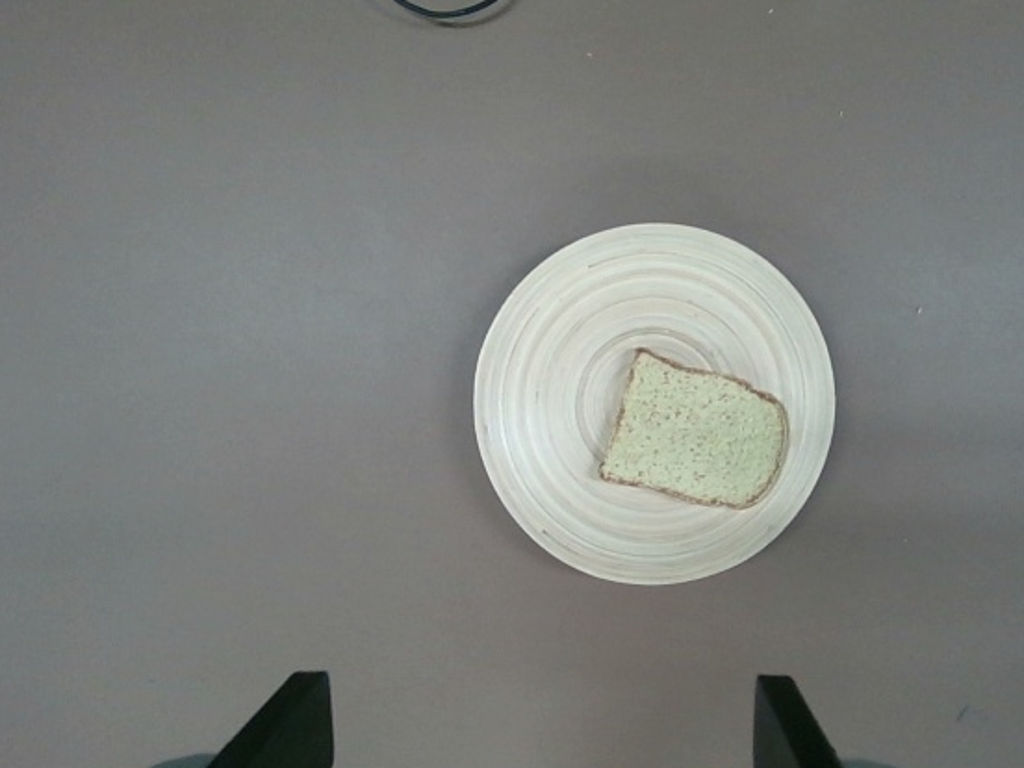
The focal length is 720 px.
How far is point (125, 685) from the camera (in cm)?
67.6
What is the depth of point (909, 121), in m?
0.61
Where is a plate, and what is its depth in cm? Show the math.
Pixel: (676, 290)
Opposite edges: (475, 404), (833, 404)
Apparent span = 833 - 475 = 358 px
Real span ~ 30.3 cm
Depth = focal length * real span / apparent span = 720 * 30.3 / 358 = 60.9 cm
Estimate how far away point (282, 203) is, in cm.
62.0
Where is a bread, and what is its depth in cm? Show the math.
Pixel: (700, 436)
Opposite edges: (620, 413), (781, 464)
Apparent span = sqrt((781 - 620)**2 + (464 - 413)**2) = 169 px
Real span ~ 14.2 cm
Depth = focal length * real span / apparent span = 720 * 14.2 / 169 = 60.5 cm
